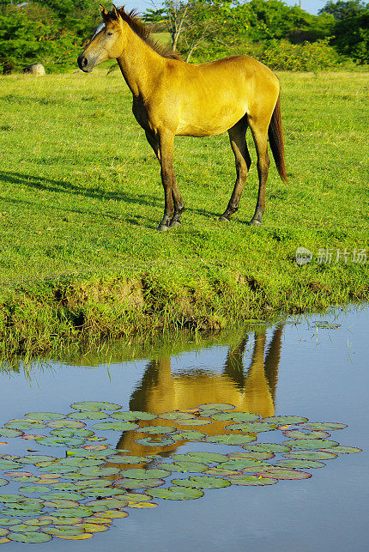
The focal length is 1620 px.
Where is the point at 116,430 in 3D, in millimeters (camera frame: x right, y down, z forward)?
(-428, 968, 10167)

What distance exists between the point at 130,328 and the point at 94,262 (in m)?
2.36

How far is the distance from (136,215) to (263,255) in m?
3.01

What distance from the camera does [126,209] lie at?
22.0 metres

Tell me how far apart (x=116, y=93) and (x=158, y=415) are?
3265cm

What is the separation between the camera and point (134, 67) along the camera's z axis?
19337 millimetres

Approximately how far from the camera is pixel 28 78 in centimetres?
4917

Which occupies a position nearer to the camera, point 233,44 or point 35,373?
point 35,373

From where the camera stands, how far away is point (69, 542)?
7.39 meters

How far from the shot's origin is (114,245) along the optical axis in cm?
1835

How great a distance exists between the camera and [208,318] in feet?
50.9

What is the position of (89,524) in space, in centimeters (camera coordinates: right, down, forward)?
(-44, 116, 761)

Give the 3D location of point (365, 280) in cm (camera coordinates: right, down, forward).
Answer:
(204, 5, 1822)

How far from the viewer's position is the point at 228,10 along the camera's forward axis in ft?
214

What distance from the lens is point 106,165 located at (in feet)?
88.6

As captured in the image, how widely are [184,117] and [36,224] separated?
7.45 feet

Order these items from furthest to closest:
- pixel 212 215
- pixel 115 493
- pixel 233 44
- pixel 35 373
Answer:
pixel 233 44, pixel 212 215, pixel 35 373, pixel 115 493

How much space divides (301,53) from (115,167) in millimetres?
52337

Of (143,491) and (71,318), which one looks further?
(71,318)

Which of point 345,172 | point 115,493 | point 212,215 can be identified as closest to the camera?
point 115,493

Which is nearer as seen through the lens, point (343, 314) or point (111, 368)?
point (111, 368)

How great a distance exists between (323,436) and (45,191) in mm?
13890

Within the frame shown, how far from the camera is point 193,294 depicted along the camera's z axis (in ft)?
52.4
